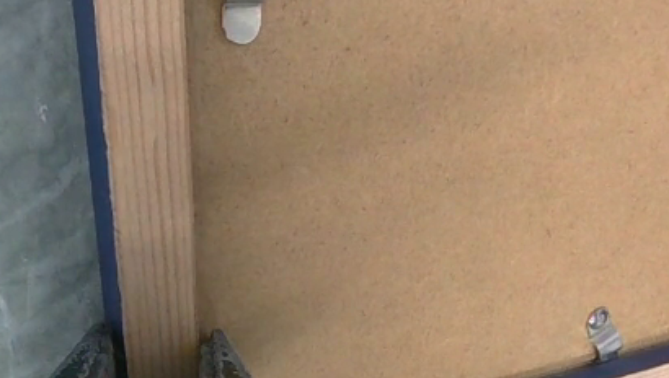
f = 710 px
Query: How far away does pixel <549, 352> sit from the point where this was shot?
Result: 0.20 m.
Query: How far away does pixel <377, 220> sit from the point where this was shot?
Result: 0.16 m.
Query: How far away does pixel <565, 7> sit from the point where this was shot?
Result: 0.17 m.
